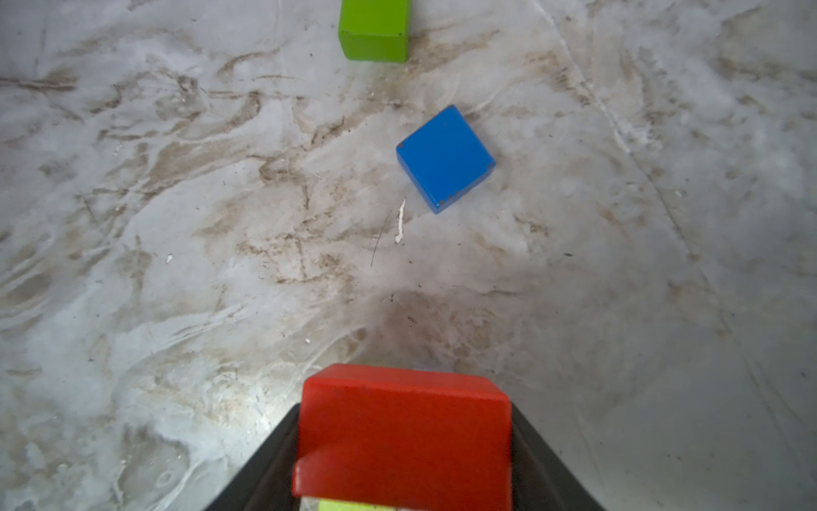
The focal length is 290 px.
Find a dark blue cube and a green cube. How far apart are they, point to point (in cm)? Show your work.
Dark blue cube: pixel (444, 158), depth ≈ 11.5 cm
Green cube: pixel (375, 31), depth ≈ 12.2 cm
Gap in the image plane ≈ 6.0 cm
Depth gap = 12.2 - 11.5 = 0.7 cm
Total distance = sqrt(gap in the image plane^2 + depth gap^2) = sqrt(6.0^2 + 0.7^2) = 6.0 cm
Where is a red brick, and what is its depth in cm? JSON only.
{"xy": [400, 411], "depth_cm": 7.9}
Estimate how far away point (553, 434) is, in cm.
11.9
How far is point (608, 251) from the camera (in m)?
0.12
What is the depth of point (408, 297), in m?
0.13
